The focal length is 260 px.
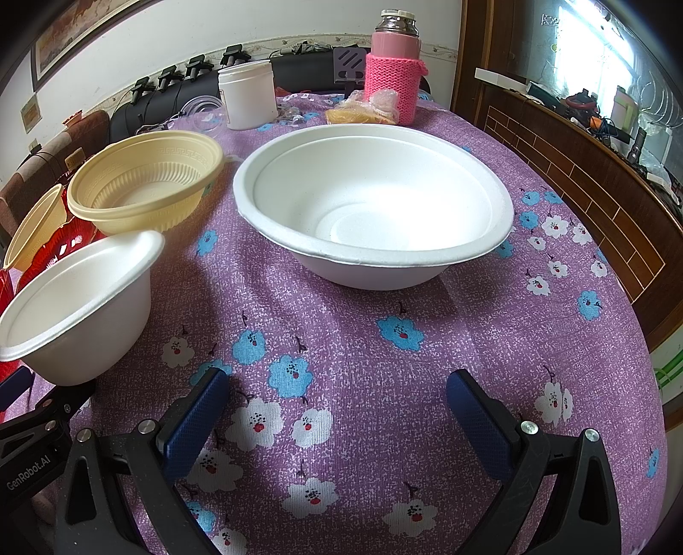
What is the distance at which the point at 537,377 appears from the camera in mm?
99

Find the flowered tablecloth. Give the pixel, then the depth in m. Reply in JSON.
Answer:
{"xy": [384, 341], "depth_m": 0.115}

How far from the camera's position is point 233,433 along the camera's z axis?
0.297 feet

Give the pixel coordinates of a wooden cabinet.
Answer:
(597,183)

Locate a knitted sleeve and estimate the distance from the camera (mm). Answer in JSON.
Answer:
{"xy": [395, 72], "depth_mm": 232}

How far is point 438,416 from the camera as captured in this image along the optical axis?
9.4 centimetres

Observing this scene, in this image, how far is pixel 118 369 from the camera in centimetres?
10.2

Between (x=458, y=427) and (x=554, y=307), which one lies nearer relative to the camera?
(x=458, y=427)

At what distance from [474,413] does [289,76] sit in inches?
56.21

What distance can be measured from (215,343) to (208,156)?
0.513ft

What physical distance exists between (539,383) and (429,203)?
0.124 meters

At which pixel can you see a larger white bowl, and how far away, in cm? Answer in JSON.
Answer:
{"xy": [375, 205], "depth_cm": 16.2}

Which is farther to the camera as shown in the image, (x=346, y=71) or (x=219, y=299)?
(x=346, y=71)

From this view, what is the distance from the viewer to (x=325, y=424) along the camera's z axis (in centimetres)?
9.4

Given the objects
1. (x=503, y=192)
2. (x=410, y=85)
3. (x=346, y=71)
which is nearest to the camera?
(x=503, y=192)

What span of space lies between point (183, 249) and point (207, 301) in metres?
0.056

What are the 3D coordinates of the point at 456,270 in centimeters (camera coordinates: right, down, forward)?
(6.8, -1.4, 14.0)

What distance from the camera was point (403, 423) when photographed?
93 mm

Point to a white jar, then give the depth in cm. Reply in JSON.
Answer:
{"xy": [247, 94], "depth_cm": 26.3}

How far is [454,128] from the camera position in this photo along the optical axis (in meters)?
0.284

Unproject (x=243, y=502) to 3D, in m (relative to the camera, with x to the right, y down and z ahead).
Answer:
(-0.037, 0.081, 0.073)

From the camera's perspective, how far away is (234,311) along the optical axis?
126 millimetres
